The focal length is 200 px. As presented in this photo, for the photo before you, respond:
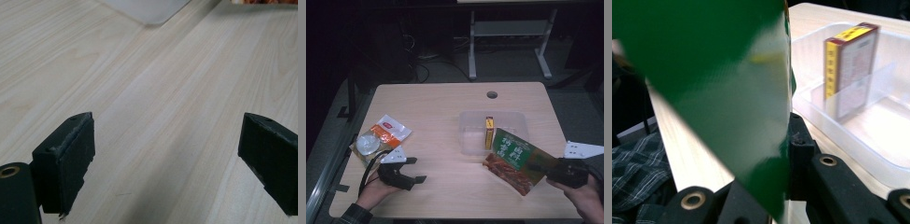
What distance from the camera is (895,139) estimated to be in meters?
0.26

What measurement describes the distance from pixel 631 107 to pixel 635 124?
11.4 cm

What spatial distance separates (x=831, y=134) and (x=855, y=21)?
41.7 centimetres

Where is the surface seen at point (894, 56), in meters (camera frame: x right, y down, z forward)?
(0.187, -0.078, 0.282)

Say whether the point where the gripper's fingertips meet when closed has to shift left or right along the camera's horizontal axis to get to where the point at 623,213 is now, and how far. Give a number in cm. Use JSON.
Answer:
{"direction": "left", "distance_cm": 19.9}

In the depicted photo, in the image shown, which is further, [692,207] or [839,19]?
[839,19]

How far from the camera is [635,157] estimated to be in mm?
377

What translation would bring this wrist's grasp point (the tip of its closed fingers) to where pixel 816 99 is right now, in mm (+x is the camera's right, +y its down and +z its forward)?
(67, -24, 163)

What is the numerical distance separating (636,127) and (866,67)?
1278 millimetres

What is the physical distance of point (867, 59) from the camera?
0.796 feet

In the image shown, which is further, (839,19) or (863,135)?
(839,19)

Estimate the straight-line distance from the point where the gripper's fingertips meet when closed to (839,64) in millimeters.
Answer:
150

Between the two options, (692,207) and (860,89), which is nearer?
(692,207)

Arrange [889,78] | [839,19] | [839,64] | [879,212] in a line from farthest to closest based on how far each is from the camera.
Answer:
[839,19], [889,78], [839,64], [879,212]

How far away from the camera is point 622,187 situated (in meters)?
0.30

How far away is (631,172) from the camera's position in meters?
0.33

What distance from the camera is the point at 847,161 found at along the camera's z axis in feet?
0.82

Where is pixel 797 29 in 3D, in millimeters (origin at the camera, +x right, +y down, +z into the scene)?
(103, -236, 579)

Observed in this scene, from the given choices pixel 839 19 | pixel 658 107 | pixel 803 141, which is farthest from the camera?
pixel 839 19

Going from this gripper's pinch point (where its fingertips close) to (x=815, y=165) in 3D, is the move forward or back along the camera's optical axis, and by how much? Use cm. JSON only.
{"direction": "back", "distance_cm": 4.2}

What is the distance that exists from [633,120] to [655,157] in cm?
93.3

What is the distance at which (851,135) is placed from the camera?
21.8 centimetres

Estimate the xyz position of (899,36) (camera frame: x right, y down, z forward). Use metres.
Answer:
(0.184, -0.099, 0.266)

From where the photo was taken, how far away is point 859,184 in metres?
0.06

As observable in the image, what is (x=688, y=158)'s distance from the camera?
0.30m

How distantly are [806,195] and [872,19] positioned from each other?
59.7cm

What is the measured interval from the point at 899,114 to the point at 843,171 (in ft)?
0.92
